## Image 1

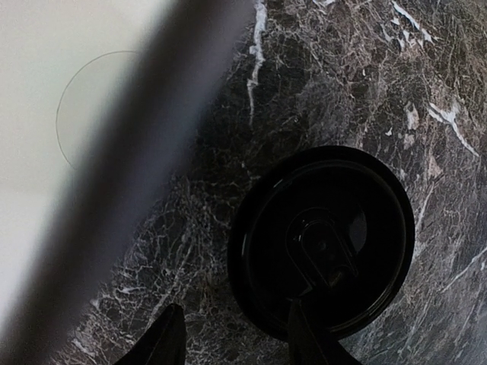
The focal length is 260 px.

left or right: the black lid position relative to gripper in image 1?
right
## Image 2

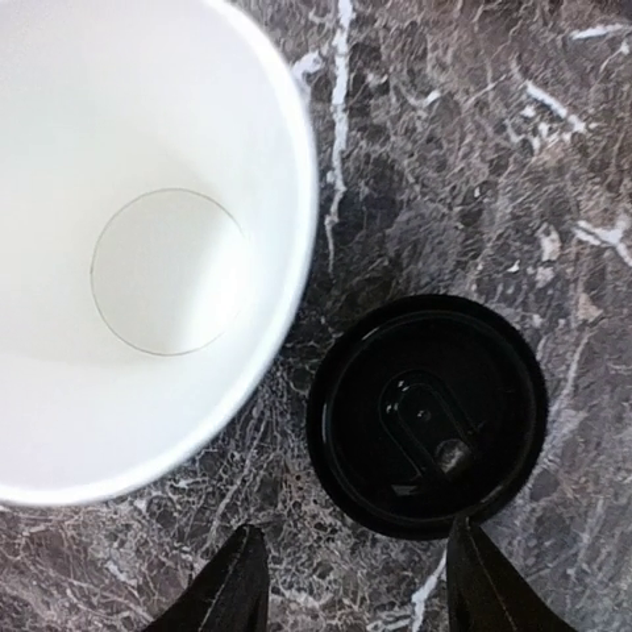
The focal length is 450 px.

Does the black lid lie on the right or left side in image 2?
right
